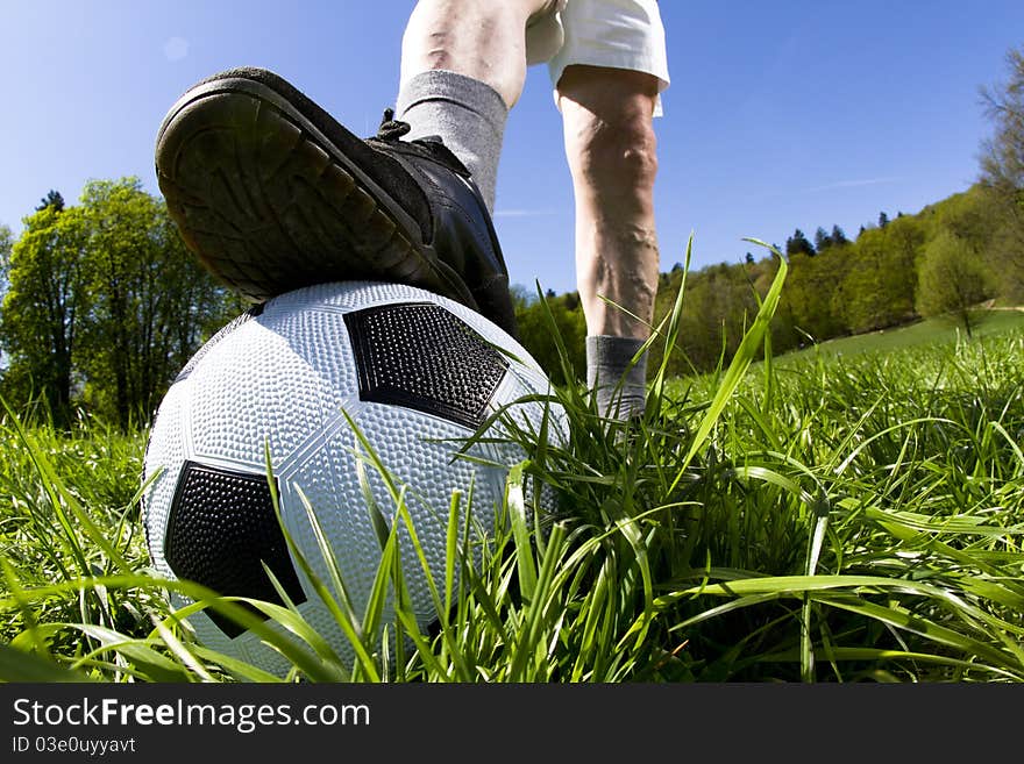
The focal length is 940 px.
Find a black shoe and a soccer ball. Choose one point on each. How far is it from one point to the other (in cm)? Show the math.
Black shoe: at (320, 198), depth ≈ 51.6 cm
Soccer ball: at (324, 456), depth ≈ 44.9 cm
Offset across the image ≈ 13.7 cm
Depth offset = 51.6 − 44.9 = 6.7 cm
Distance = √(offset across the image² + depth offset²) = √(13.7² + 6.7²) = 15.3 cm
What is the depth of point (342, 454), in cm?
44.9
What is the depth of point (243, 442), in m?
0.47
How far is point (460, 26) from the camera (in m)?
0.68
